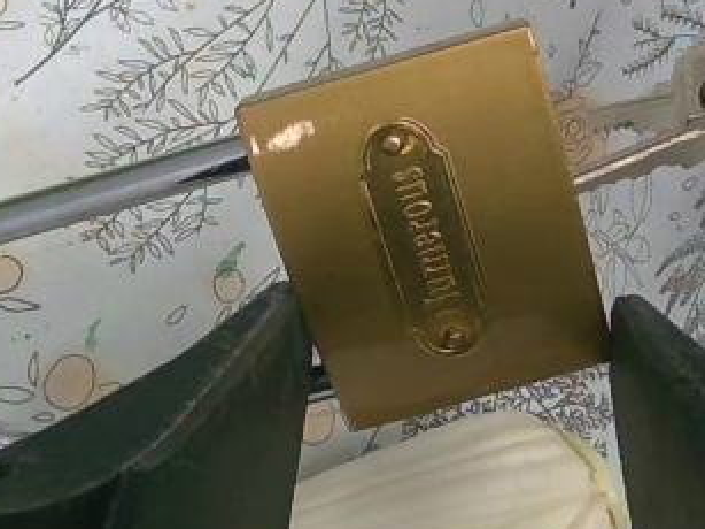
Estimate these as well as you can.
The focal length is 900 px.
What is the true 3D distance from the spot at column 272, row 33 to the spot at column 501, row 343? Report lengths in inches. No need to be exact. Just the number. Answer: 5
What is the true 3D distance from the spot at column 678, row 274 to the spot at column 687, row 40? Report lengths in inches. No need to be exact. Just the number. Answer: 3
What is the true 3D distance from the spot at column 400, row 396 to the spot at column 53, row 320? Report lengths in inches. No need to be exact. Just the number. Answer: 4
Find which of the spot at column 53, row 320 and the spot at column 501, row 343 lies farther from the camera. Answer: spot at column 53, row 320
Depth check: is the spot at column 136, row 486 in front of the spot at column 272, row 33 from the camera's point of view? Answer: Yes.
In terms of distance to the camera, which is greater: the spot at column 687, row 40 or the spot at column 400, row 396? Answer: spot at column 687, row 40
